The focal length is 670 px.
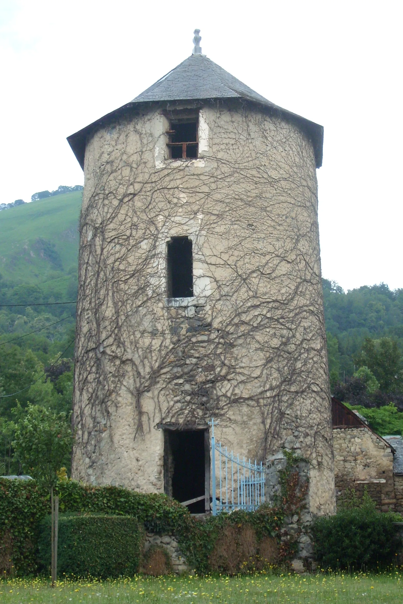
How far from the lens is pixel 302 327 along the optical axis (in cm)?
1226

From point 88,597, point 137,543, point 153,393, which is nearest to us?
point 88,597

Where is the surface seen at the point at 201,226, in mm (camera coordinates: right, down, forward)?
(0, -1379, 12250)

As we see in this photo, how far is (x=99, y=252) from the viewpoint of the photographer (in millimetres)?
12750

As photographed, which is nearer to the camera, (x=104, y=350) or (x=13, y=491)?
(x=13, y=491)

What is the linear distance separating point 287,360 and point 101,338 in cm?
337

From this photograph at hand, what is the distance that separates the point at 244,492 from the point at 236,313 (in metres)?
3.04

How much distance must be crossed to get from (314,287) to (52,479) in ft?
20.1

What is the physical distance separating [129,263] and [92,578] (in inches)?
223

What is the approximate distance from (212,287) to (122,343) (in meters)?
1.88

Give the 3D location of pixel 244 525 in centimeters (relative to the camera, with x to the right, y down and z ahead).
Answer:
(64, 333, 1005)

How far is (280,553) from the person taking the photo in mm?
10062

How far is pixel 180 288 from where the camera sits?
15227 millimetres

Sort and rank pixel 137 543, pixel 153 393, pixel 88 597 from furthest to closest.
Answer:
pixel 153 393 → pixel 137 543 → pixel 88 597

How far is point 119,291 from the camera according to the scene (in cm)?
1227

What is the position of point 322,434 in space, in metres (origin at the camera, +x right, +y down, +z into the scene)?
(2.16, 2.36, 11.97)

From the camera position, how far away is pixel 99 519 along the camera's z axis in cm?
901

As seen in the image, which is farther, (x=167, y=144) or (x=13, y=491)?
(x=167, y=144)

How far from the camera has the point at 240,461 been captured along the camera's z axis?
11.0m

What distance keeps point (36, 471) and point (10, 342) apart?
43.5 meters

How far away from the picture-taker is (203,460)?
47.4 ft

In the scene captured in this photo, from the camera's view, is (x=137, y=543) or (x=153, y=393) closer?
(x=137, y=543)

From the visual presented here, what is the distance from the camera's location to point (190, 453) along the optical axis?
14195 mm
